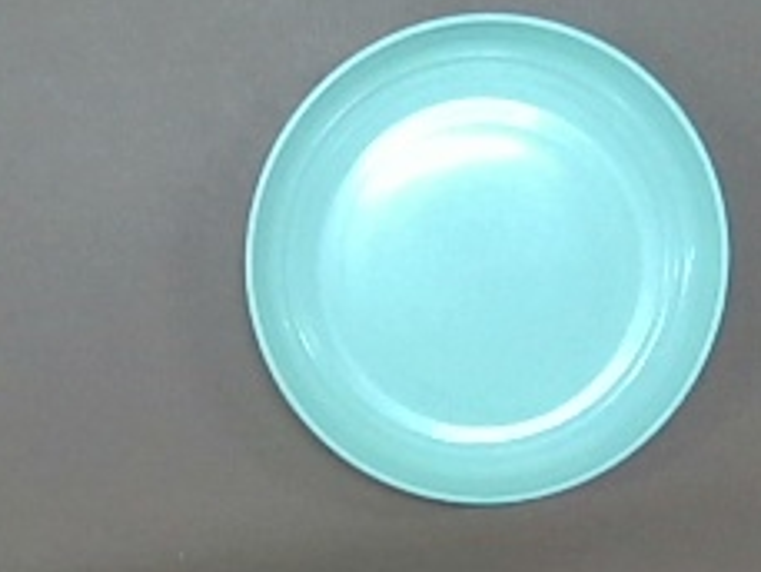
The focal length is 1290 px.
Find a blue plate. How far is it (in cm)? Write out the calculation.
Pixel: (483, 247)
Edges: (486, 18), (486, 503)
Size in the image = 503 - 18 = 485 px
Real size ≈ 19.7 cm
Distance = focal length × real size / size in the image = 1290 × 19.7 / 485 = 52.4 cm
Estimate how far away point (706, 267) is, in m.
0.528
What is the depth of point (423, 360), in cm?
54.7
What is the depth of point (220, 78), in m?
0.536
